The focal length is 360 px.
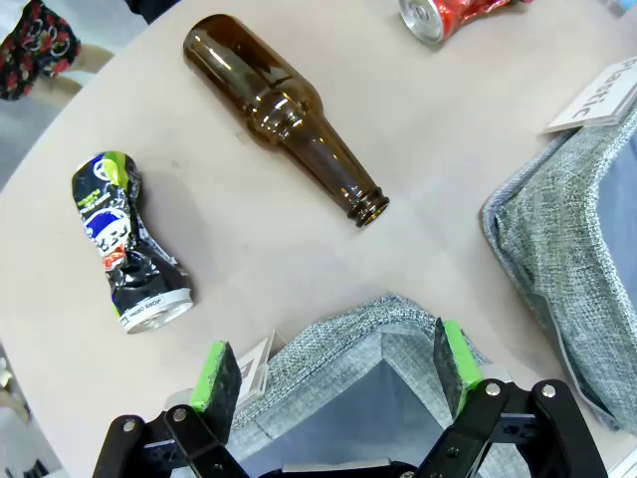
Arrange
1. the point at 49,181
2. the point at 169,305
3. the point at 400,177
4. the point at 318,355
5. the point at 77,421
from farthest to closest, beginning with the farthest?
1. the point at 49,181
2. the point at 77,421
3. the point at 400,177
4. the point at 169,305
5. the point at 318,355

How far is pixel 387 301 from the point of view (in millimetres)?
226

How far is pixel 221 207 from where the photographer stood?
0.855ft

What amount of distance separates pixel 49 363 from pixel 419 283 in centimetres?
35.8

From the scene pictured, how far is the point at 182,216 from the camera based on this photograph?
26.5cm

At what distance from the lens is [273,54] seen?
225mm

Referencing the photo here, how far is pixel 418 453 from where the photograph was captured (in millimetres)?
214

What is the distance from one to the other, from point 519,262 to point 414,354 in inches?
3.46

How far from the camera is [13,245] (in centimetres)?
29.9

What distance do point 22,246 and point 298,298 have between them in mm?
314

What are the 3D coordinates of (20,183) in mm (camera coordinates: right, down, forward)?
(-343, -69, 305)

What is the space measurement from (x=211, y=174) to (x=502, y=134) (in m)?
0.221

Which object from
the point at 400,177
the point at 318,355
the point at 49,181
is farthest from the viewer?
the point at 49,181

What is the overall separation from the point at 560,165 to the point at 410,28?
6.61 inches

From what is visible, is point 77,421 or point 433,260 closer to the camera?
point 433,260

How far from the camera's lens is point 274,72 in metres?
0.219

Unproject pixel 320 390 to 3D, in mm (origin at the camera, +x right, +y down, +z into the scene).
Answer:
(1, 97, 226)

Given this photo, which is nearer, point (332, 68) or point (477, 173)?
point (477, 173)

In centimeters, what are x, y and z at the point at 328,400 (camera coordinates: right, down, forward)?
(0.6, 10.5, 22.7)

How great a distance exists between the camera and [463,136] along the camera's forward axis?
0.781 ft

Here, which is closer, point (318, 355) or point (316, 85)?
point (318, 355)

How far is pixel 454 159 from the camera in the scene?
9.36 inches
